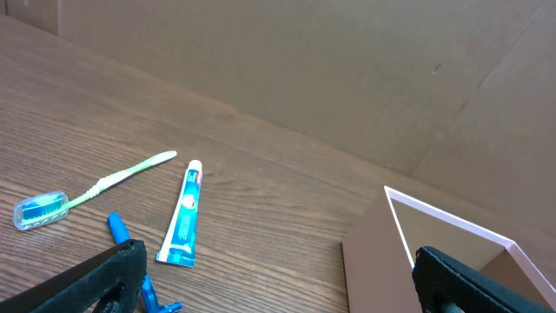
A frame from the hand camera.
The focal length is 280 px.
If the toothbrush at 41,209 is the target, which direction of camera turn would worsen the aim, right or left?
right
If x increases rightward in the image, is the image x of the toothpaste tube at 176,253 minus the image x of the toothbrush at 41,209 negative or positive?
positive
